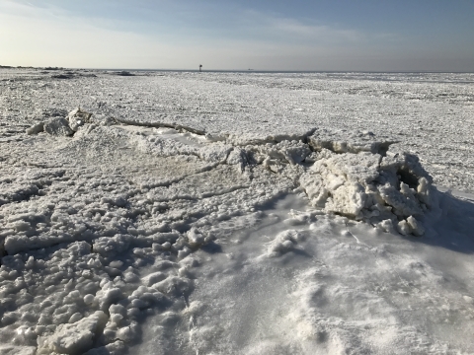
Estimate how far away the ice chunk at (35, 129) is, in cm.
480.1
